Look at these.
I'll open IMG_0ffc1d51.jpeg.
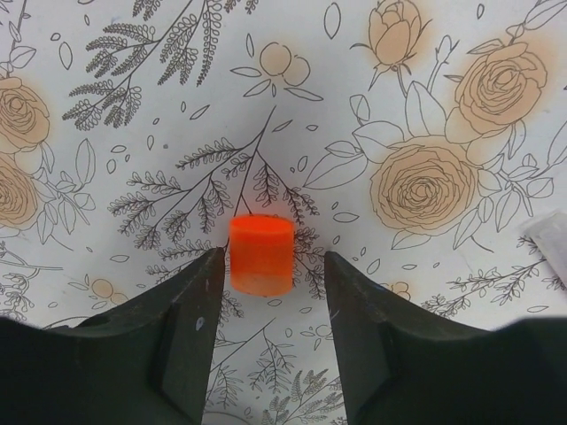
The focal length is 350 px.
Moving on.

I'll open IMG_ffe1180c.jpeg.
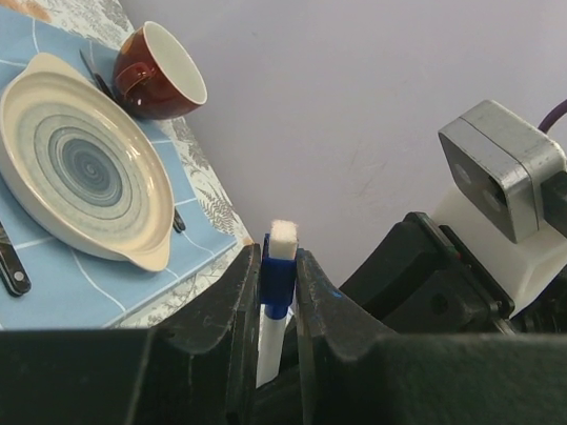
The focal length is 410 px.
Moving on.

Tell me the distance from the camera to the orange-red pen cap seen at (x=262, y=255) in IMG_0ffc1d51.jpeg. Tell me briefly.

About 5.4 inches from the camera.

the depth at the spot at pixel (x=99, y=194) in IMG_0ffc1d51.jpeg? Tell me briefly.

5.8 inches.

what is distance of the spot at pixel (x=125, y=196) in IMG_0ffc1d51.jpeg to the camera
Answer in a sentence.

That's 5.8 inches.

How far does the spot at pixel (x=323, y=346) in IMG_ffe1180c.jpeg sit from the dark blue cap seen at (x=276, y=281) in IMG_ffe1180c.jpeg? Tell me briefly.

Somewhere around 3.0 inches.

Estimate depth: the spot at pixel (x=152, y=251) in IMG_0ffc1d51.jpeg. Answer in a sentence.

The depth is 6.3 inches.

